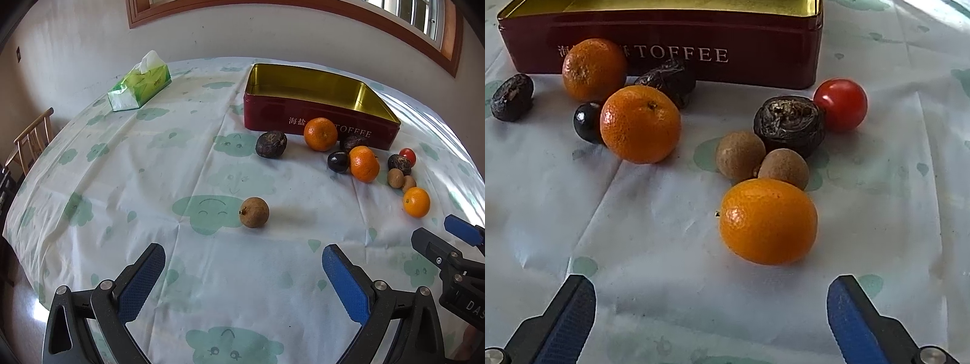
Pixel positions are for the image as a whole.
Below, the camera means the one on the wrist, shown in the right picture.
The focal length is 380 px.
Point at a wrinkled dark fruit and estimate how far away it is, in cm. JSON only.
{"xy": [789, 126], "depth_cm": 18.2}
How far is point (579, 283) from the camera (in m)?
0.107
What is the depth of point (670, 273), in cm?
16.1
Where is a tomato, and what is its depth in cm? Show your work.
Position in the image: (840, 104)
Edges: (831, 79), (854, 129)
Span in pixels = sqrt((854 - 831)^2 + (129 - 79)^2) = 55 px
Actual span: about 3.0 cm
Depth = focal length * actual span / span in pixels = 380 * 3.0 / 55 = 20.7 cm
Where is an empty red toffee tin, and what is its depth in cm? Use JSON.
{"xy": [763, 51], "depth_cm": 21.3}
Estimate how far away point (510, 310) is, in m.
0.151
